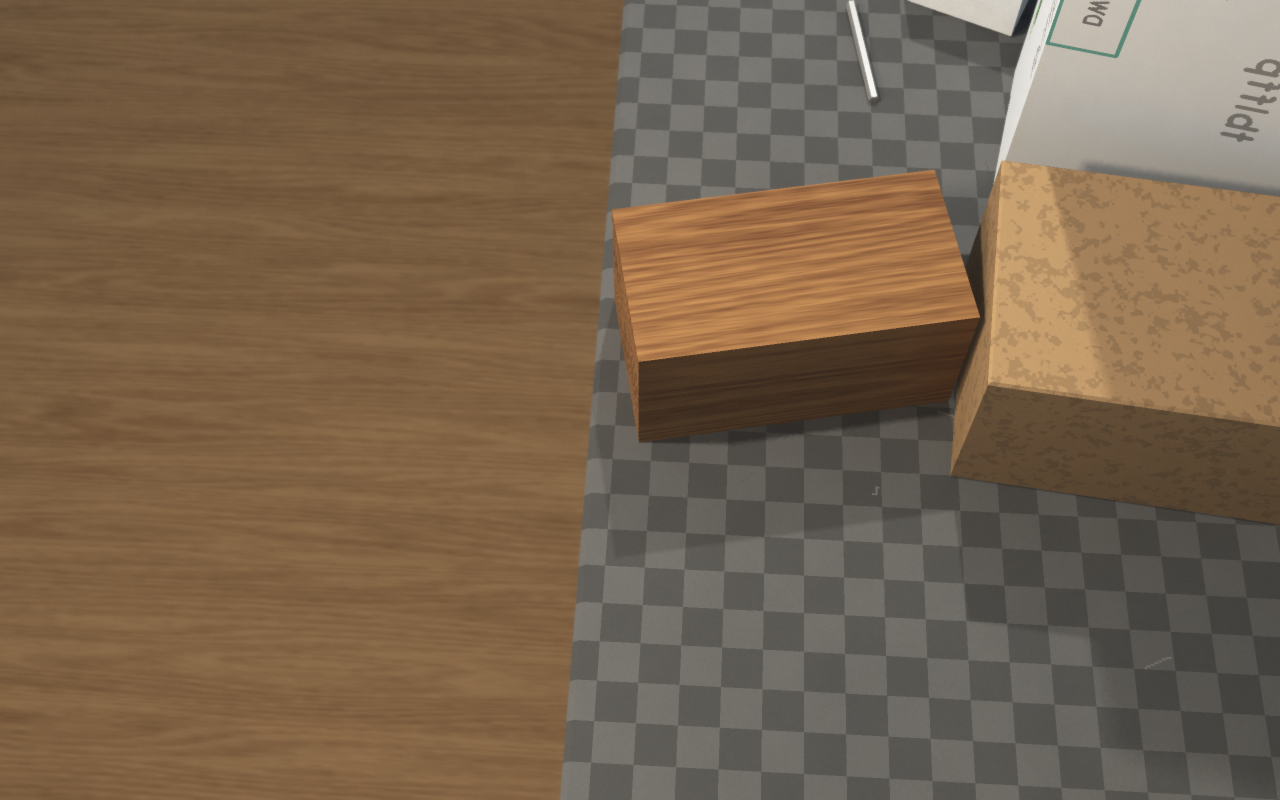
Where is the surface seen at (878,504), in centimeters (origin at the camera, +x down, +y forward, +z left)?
(3.1, 44.1, -7.1)

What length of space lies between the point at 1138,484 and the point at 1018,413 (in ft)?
0.17

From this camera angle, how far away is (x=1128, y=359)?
0.40 meters

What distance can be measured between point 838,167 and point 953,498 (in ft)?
0.41

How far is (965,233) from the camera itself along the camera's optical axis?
488 mm

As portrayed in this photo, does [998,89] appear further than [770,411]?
Yes

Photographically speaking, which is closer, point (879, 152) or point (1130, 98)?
point (1130, 98)

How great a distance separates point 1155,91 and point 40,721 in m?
1.21

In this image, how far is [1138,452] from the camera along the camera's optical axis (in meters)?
0.41

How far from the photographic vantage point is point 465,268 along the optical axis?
1.58 meters

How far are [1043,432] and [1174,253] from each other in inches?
2.47

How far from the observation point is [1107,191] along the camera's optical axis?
0.43 metres

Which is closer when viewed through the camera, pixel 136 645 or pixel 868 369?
pixel 868 369

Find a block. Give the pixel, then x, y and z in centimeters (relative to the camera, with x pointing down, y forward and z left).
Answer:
[790,304], at (-2.7, 41.7, -4.2)

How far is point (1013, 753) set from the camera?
0.40 meters

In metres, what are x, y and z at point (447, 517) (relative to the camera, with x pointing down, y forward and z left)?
(0.114, 1.437, 0.187)

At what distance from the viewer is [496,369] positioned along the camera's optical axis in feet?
4.98

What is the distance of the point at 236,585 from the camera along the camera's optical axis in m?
1.40
